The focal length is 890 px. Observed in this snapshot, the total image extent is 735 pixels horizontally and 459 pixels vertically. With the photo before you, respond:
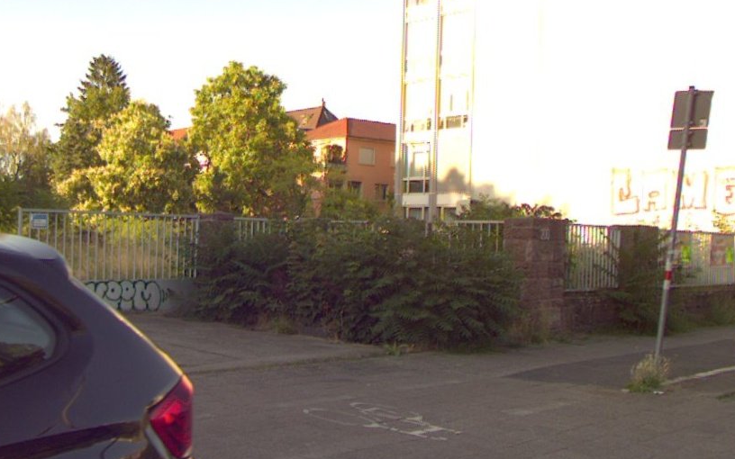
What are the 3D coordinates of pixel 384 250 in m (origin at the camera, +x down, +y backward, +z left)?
(0.27, -12.24, -0.19)

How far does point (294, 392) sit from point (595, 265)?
9.17m

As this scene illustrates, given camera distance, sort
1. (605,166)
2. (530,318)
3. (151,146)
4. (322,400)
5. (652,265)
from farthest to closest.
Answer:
(151,146)
(605,166)
(652,265)
(530,318)
(322,400)

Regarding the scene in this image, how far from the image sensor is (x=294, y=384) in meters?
8.68

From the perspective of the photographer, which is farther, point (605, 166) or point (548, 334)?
point (605, 166)

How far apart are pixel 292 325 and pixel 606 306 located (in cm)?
570

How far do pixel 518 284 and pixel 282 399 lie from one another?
17.9 ft

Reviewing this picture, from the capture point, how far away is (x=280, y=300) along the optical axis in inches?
530

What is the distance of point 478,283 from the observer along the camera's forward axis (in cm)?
1227

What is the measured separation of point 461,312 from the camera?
12.1 m

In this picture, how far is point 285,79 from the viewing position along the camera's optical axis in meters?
61.9

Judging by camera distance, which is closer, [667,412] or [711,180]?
[667,412]

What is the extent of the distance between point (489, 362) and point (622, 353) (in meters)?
2.42

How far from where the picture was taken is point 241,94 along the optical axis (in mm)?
60908

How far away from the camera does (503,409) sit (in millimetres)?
8343

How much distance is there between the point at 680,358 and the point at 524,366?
2.55m

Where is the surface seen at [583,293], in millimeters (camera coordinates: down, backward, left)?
(996, -15386, -3317)

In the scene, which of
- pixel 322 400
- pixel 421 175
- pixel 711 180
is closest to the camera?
pixel 322 400

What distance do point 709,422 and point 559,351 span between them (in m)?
3.99

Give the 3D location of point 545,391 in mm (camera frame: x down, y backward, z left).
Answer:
(1550, -9462, -1708)

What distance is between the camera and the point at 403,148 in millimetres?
57169

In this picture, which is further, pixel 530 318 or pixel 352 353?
pixel 530 318

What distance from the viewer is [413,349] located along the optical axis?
11.6 meters
